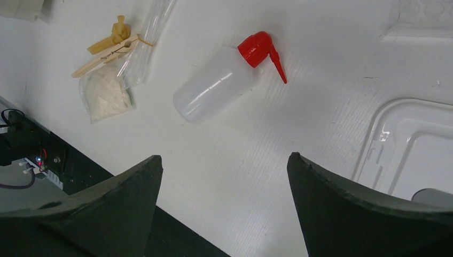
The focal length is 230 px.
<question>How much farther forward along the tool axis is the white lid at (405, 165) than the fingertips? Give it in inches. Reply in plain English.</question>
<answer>About 2.2 inches.</answer>
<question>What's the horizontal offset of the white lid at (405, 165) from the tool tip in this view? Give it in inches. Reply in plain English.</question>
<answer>It comes to 8.1 inches right.</answer>
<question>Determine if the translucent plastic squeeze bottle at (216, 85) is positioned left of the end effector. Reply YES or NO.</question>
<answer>YES.</answer>
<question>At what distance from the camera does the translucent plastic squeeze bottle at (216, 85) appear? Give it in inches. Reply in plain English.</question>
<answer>It's roughly 11.3 inches from the lens.</answer>
